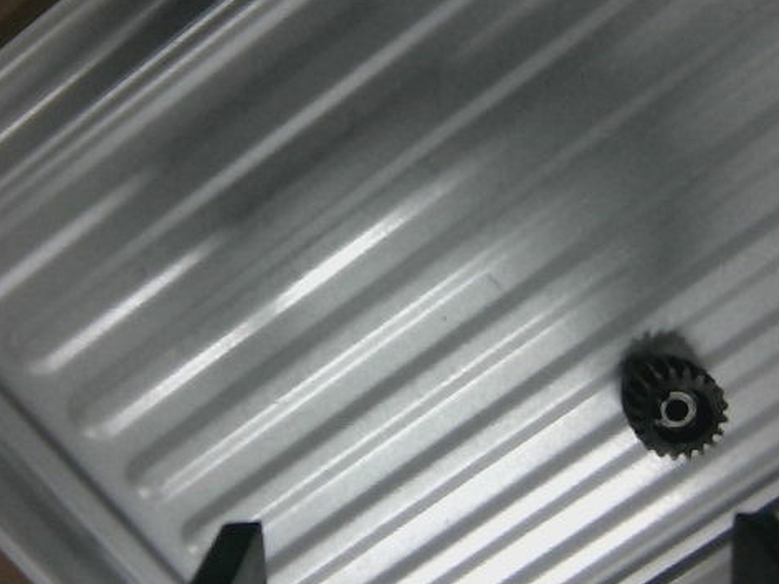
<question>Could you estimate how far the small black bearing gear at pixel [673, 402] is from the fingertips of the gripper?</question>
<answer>approximately 5 centimetres</answer>
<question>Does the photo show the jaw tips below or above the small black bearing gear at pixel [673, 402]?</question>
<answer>below</answer>
